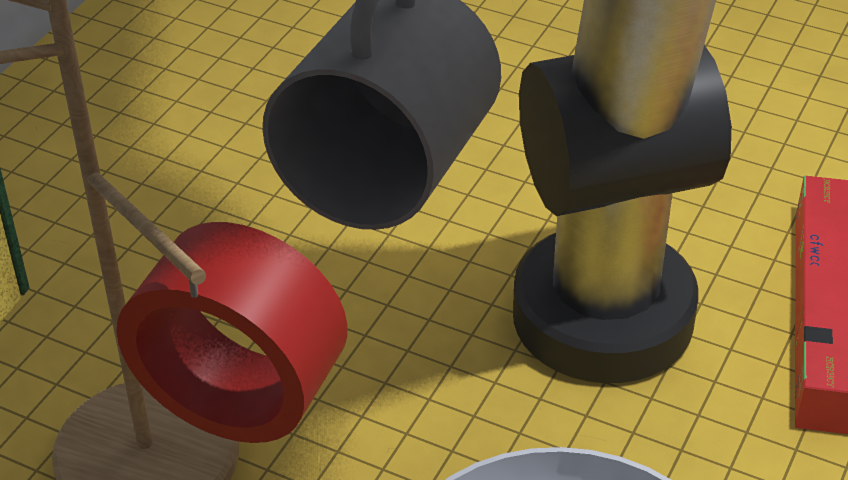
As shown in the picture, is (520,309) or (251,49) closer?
(520,309)

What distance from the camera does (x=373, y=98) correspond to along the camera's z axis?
848 mm

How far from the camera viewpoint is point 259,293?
69.4 cm

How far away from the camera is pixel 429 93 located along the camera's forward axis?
74.4cm

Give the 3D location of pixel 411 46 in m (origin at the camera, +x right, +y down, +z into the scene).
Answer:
(-0.006, -0.093, 0.755)

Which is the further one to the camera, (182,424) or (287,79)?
(182,424)

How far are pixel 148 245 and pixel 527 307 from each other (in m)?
0.27

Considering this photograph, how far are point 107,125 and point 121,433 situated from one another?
314mm

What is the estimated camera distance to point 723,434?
3.071 feet

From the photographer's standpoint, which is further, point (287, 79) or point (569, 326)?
point (569, 326)

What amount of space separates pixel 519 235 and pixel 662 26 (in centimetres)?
30.4

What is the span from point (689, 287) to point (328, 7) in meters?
0.44

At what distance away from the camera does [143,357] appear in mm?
737

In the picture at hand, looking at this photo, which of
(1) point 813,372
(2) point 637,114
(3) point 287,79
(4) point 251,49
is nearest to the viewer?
(3) point 287,79

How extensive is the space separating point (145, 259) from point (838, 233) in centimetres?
45.7

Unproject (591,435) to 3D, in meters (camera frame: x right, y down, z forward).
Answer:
(0.100, 0.117, 0.936)

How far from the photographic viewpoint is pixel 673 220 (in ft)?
3.53

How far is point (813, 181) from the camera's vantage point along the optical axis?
1048 millimetres

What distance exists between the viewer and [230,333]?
1001mm

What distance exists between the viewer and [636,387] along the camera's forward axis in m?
0.96

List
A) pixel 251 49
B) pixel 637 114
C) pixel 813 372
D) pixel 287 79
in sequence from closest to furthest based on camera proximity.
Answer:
pixel 287 79, pixel 637 114, pixel 813 372, pixel 251 49

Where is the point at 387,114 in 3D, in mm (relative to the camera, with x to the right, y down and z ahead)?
(-20, -68, 850)

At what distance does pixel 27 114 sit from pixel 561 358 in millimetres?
465
